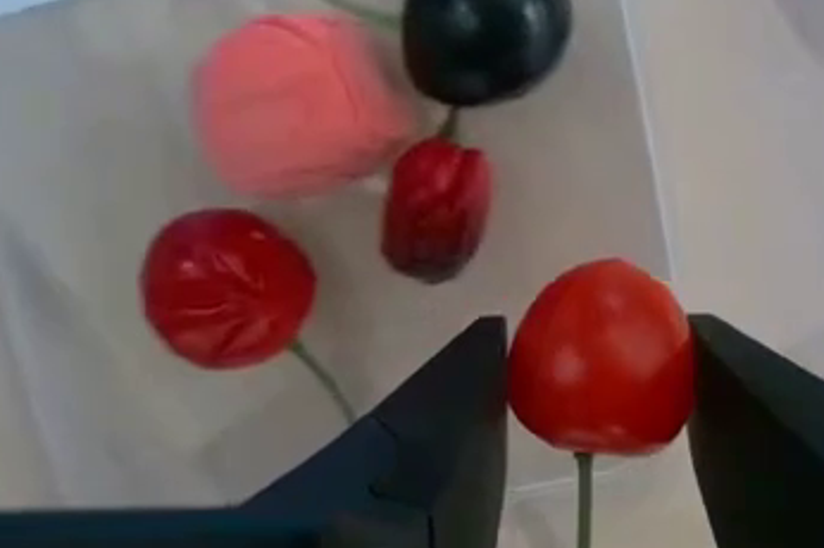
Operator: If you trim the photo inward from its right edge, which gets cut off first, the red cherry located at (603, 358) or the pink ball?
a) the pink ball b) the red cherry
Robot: b
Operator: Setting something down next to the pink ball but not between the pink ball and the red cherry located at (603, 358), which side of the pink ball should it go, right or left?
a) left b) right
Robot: a
